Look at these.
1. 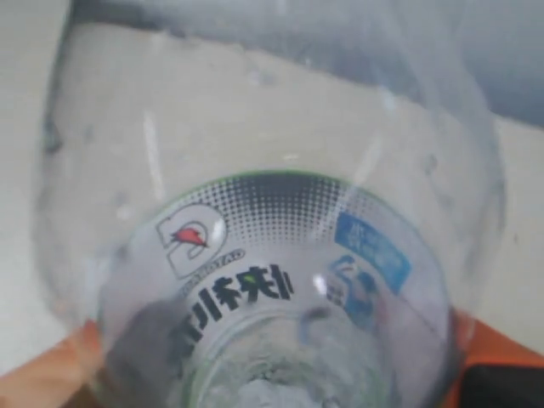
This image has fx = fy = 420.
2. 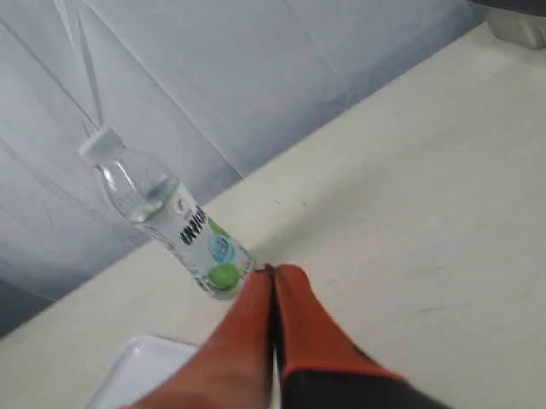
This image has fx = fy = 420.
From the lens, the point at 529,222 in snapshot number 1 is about 491 millimeters away.
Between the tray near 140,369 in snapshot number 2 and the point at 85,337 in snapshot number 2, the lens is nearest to the tray near 140,369 in snapshot number 2.
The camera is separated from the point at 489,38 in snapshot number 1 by 542 millimeters.
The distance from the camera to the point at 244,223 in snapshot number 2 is 603 millimeters.
